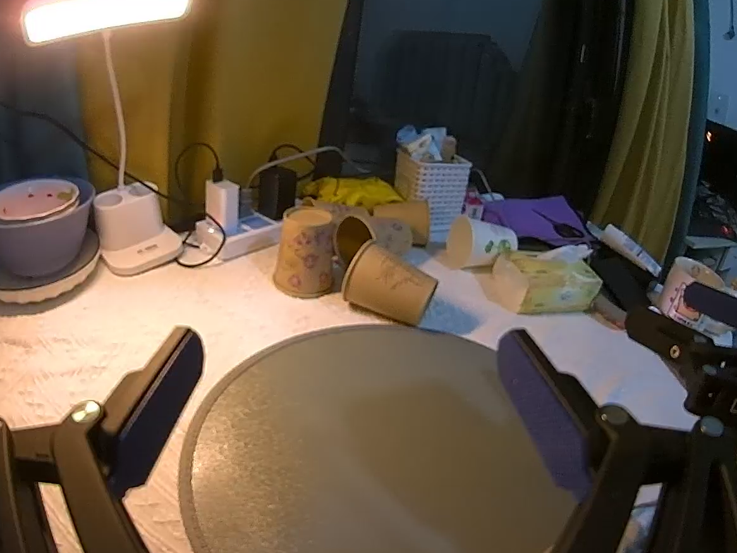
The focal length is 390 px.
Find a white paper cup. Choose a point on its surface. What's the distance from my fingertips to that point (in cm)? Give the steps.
Where the fingertips would meet: at (346, 330), depth ≈ 13.1 cm
White paper cup: at (480, 242), depth ≈ 49.0 cm
Ahead = object depth − fingertip depth = 49.0 − 13.1 = 35.9 cm
Right of the fingertips ≈ 17.6 cm
Down from the fingertips ≈ -1.9 cm
Distance = √(ahead² + right² + down²) = √(35.9² + 17.6² + (-1.9)²) = 40.0 cm
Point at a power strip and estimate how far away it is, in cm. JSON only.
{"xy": [249, 231], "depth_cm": 50.1}
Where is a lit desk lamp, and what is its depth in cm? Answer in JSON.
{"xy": [110, 9], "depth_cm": 23.9}
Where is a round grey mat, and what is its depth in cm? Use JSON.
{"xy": [382, 484], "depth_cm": 21.6}
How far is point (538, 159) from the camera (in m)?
1.199
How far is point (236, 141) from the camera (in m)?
0.509
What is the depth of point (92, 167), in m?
0.414
